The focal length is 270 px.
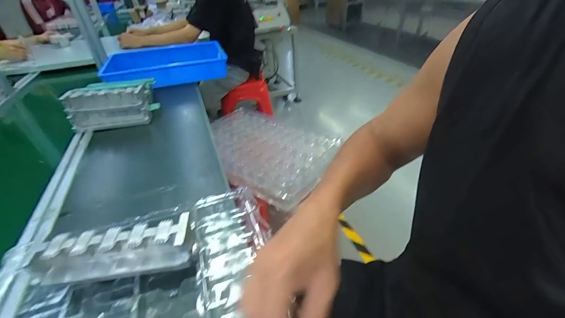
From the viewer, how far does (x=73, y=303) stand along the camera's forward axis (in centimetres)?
34.4

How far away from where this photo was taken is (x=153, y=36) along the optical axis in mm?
1463

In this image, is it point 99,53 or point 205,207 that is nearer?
point 205,207

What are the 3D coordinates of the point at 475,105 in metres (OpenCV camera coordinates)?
(0.153, -0.042, 0.212)

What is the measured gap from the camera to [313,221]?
0.910ft

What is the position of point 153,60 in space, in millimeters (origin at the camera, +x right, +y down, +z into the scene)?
(-583, -445, 1206)

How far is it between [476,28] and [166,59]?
49.93 inches

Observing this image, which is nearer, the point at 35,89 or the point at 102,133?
the point at 102,133

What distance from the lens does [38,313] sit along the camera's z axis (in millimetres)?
334

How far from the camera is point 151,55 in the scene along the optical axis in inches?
46.38

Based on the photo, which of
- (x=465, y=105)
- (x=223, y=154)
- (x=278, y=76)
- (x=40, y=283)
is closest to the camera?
(x=465, y=105)

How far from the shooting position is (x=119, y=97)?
28.38 inches

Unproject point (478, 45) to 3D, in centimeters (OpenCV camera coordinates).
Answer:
(15.7, -9.1, 21.5)

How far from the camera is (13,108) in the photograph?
3.257 feet

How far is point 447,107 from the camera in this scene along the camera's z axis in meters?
0.24

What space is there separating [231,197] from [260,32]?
6.186 ft

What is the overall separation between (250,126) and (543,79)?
0.96 metres

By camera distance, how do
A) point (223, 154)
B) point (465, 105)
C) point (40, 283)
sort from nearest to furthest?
point (465, 105) < point (40, 283) < point (223, 154)

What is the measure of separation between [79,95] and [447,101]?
822mm

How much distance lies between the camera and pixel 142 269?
342 mm

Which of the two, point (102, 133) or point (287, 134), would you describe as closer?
point (102, 133)

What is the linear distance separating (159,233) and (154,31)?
1.52 metres

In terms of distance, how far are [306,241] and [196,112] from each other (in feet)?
2.84
